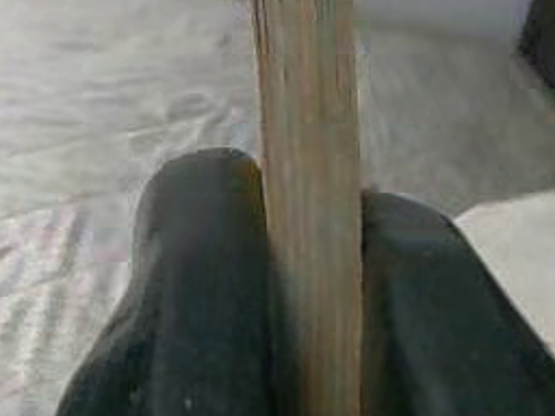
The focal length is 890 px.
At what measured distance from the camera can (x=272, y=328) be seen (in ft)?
0.250

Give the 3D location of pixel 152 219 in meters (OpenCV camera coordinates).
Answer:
(-0.012, 0.001, 0.086)

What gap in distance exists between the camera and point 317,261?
7.6 cm

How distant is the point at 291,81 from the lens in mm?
77

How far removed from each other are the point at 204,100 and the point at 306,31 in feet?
3.306

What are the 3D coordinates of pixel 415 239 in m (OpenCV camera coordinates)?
(0.012, 0.003, 0.079)

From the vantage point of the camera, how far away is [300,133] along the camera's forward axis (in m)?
0.077

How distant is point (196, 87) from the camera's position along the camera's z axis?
3.604 feet

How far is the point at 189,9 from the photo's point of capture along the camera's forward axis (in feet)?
4.331

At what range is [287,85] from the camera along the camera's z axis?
7.8 centimetres

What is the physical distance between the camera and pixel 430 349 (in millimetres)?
68

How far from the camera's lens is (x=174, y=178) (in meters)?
0.093

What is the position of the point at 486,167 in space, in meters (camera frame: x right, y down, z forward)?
(0.255, -0.051, 1.091)
